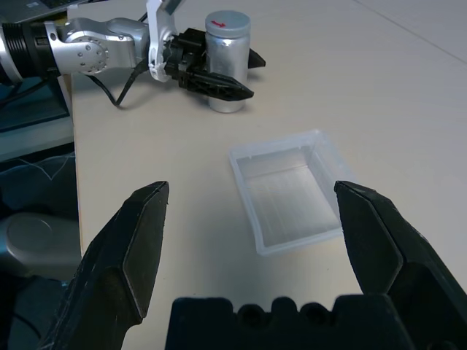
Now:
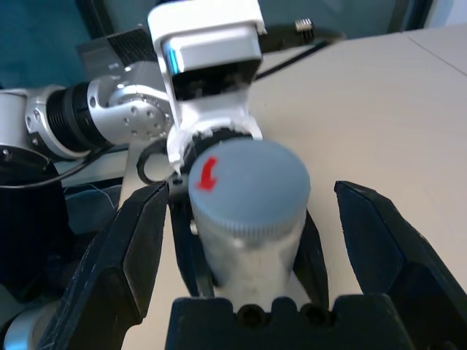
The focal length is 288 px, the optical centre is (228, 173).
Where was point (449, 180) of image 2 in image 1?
[337, 66]
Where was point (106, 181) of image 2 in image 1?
[38, 154]
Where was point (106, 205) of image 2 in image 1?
[41, 179]
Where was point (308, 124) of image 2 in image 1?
hidden
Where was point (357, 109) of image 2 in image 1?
[267, 26]
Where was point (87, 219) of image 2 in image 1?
[23, 193]
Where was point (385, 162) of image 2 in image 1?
[290, 59]
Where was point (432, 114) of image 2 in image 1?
[325, 26]
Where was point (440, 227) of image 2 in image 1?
[330, 94]
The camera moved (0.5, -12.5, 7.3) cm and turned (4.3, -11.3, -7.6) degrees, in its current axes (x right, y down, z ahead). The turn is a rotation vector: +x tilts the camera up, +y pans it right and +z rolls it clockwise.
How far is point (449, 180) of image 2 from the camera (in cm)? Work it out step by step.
In image 1: (337, 66)
Lens distortion: too large to triangulate
Depth by eye: about 37.5 cm
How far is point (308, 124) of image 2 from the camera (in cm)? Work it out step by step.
In image 1: hidden, so can't triangulate
Depth by eye: about 48.4 cm
